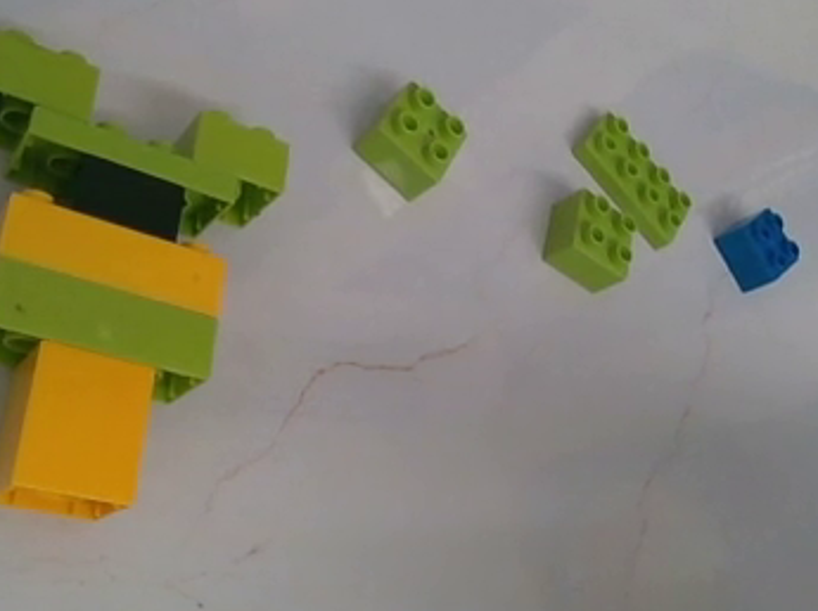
Give me the width of the blue brick located at column 757, row 252, please. (in millimetres) Leave out the unit. 34
Report the depth value at the blue brick located at column 757, row 252. (in millimetres) Leave out the unit. 458
Camera-wise, the half-built carrot located at column 93, row 313 or the loose lime green bricks located at column 584, row 235, which is closer? half-built carrot
